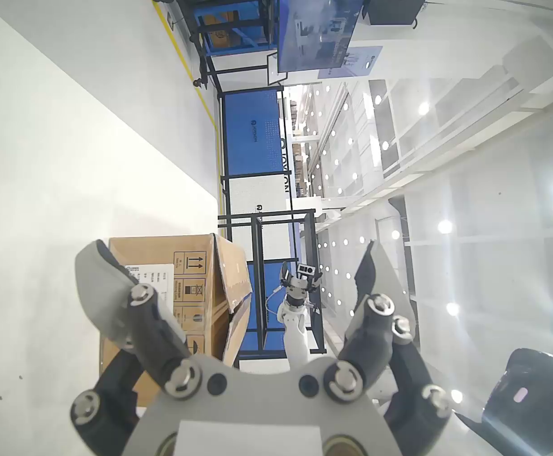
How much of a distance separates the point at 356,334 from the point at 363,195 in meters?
5.919

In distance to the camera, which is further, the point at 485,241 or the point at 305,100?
the point at 305,100

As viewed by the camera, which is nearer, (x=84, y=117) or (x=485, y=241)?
(x=84, y=117)

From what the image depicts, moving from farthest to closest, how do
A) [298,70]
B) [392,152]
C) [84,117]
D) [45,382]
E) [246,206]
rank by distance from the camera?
[392,152] → [246,206] → [298,70] → [84,117] → [45,382]

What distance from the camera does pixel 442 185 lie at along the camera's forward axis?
441.5 cm

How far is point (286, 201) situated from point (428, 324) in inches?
161.44

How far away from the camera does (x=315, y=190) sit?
19.757ft

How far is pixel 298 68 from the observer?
8.821ft

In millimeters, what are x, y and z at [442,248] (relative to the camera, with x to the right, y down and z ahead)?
(3426, 413, 4514)

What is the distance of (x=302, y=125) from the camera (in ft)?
17.920

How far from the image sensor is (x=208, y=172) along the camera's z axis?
9.492 ft

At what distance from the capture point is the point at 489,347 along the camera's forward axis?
12.128ft

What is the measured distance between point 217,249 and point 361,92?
599.9 cm

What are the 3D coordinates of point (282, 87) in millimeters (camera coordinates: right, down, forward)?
(108, -2379, 3649)

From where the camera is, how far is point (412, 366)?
7.1 cm

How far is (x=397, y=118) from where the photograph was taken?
4.635 metres

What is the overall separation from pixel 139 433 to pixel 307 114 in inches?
241.81

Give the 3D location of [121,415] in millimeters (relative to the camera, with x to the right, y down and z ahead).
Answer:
(-50, 61, 61)

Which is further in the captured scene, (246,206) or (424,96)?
(424,96)

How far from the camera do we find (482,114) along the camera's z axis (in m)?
3.569

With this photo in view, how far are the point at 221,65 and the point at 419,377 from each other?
162.37 inches

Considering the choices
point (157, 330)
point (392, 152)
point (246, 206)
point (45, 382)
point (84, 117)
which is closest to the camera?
point (157, 330)

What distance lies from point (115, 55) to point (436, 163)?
522.9 cm
